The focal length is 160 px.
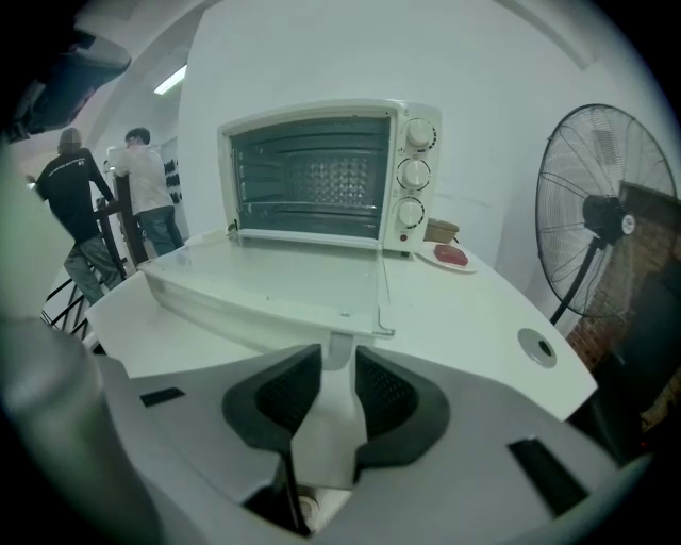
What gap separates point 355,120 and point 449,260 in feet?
1.04

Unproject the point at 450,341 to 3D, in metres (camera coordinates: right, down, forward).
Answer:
(0.116, 0.076, 0.143)

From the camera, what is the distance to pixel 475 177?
0.43 metres

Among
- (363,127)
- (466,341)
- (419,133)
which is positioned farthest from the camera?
(363,127)

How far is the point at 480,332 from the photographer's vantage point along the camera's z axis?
0.15 meters

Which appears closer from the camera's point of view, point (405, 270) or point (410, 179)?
point (410, 179)

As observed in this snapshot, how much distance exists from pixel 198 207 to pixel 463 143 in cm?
113.5

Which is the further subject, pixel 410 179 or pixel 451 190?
pixel 451 190

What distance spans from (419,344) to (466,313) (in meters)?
0.10

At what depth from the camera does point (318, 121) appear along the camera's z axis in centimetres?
22.1

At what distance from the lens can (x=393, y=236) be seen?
0.27 metres

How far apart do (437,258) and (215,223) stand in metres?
0.88

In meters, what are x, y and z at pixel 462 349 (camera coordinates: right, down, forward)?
(0.125, 0.082, 0.132)

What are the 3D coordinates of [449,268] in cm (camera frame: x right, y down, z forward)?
(21.4, -0.2, 28.3)

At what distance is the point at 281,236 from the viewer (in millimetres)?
316

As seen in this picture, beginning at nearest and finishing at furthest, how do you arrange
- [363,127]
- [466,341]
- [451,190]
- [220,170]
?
[466,341]
[363,127]
[220,170]
[451,190]

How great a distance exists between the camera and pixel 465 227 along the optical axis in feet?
1.72

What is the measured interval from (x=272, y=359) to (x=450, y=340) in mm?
170

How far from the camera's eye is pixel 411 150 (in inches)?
7.82

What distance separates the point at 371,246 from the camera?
0.29m

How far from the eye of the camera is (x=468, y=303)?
195 mm

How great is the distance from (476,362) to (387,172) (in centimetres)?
27.5

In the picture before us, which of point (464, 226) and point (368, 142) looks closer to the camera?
point (368, 142)
